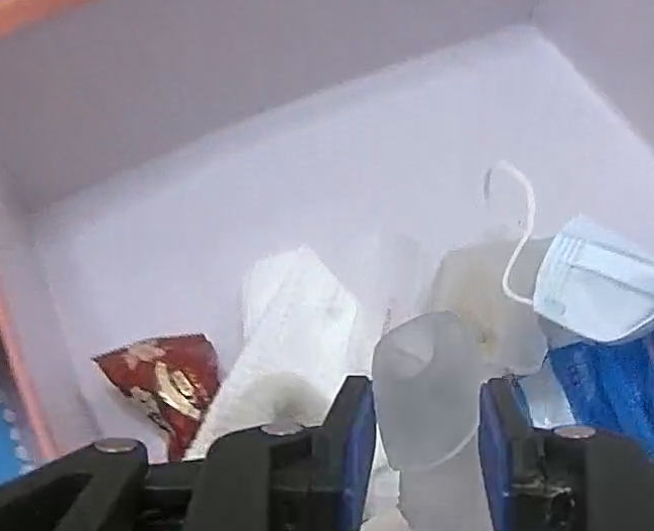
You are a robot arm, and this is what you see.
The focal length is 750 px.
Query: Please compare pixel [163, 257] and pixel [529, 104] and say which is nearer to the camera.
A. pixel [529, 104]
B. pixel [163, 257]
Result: B. pixel [163, 257]
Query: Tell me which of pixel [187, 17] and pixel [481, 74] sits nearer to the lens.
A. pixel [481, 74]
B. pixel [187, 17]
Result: B. pixel [187, 17]
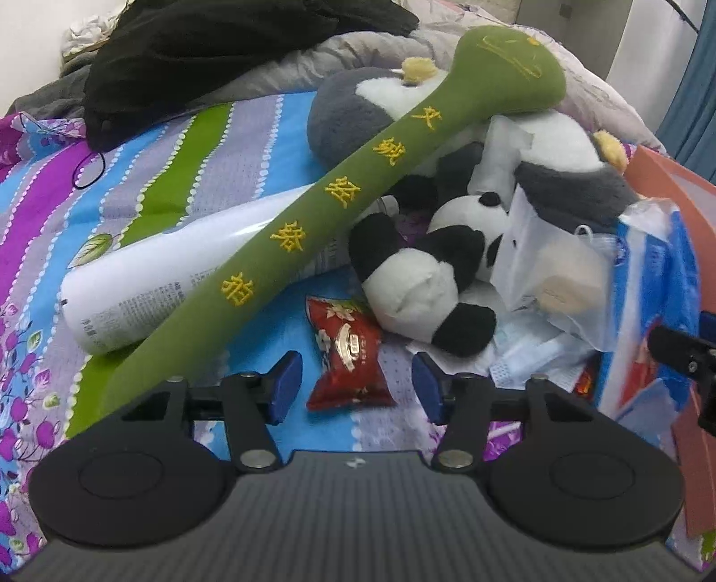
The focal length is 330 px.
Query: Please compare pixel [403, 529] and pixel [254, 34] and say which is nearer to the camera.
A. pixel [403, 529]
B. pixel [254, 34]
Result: A. pixel [403, 529]
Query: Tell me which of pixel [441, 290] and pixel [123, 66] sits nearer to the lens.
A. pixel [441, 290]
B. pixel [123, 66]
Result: A. pixel [441, 290]
